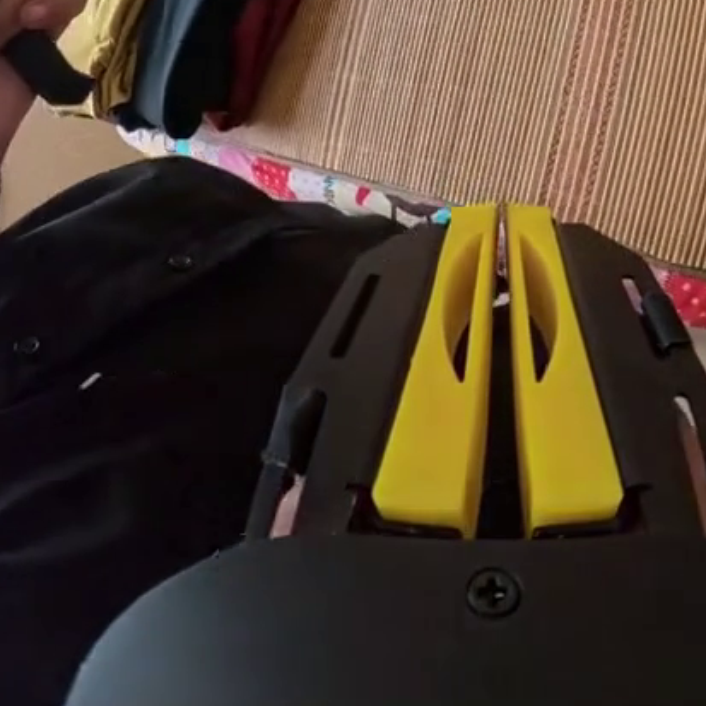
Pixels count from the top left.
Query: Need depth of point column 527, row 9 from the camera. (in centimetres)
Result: 38.3
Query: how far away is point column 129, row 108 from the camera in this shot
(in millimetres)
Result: 748
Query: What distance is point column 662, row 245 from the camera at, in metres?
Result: 0.377
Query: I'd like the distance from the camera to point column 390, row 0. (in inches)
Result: 19.1
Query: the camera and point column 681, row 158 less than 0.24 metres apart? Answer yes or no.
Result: no
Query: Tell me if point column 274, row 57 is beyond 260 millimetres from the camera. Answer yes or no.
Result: yes
